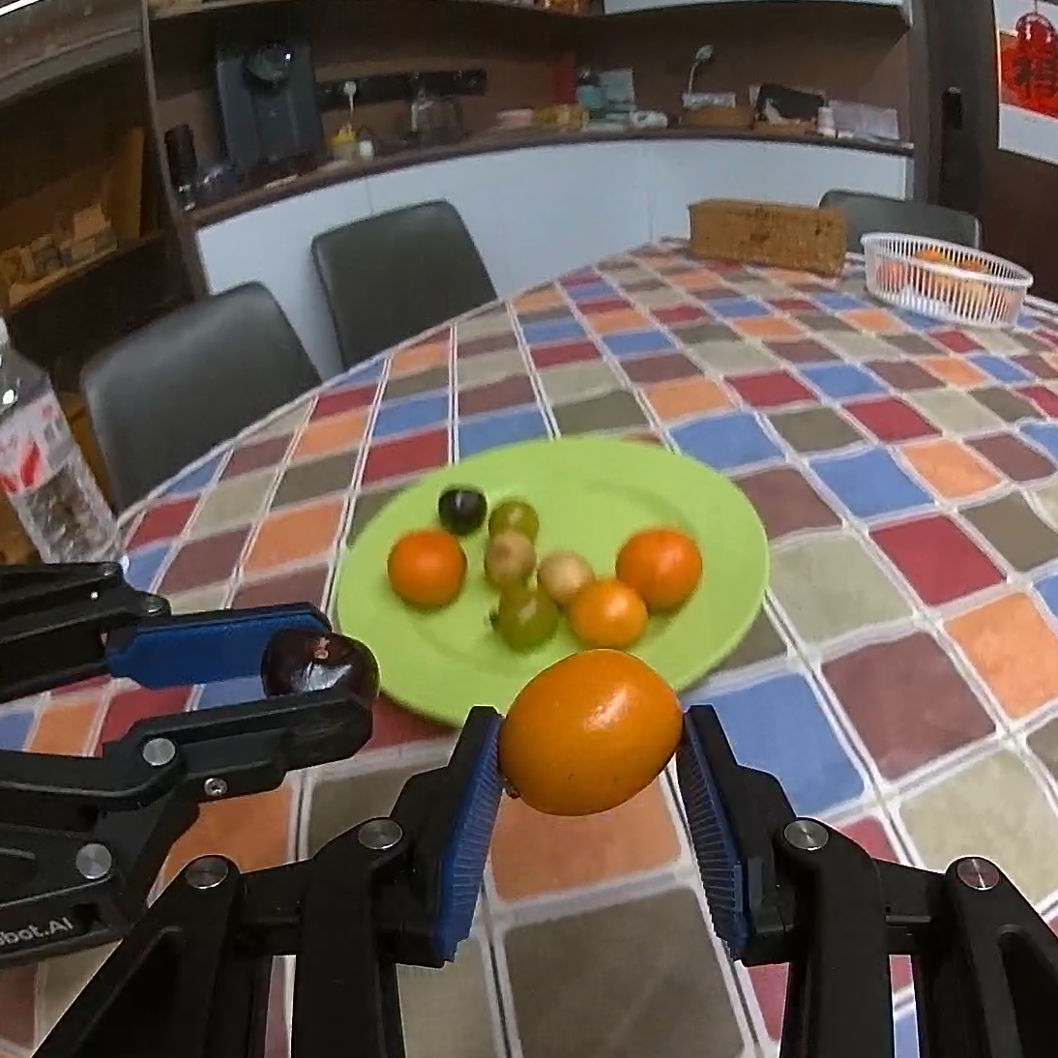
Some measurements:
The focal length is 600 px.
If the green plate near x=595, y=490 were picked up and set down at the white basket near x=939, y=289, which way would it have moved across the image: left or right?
right
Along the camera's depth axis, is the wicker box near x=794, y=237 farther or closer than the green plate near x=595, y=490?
farther
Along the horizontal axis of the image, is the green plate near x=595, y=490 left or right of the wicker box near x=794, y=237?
left
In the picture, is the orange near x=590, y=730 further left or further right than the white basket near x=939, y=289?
left
